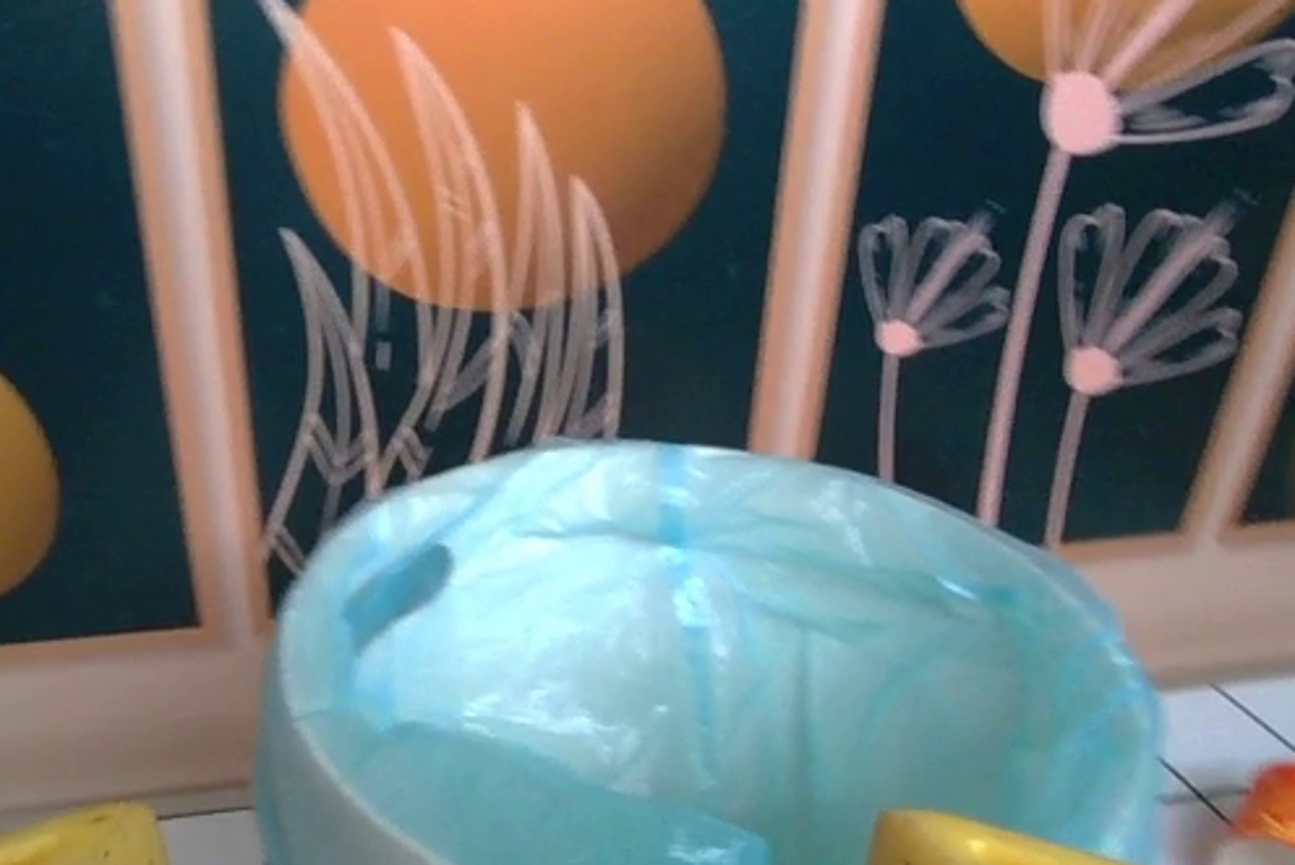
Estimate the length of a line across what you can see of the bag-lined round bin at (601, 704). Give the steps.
Physical size ≈ 24.2 cm
Edges: (259, 773), (1157, 773)
Size in pixels = 1157 - 259 = 898 px
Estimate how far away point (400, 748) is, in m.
0.277
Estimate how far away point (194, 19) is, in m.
0.493
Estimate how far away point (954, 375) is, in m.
0.659
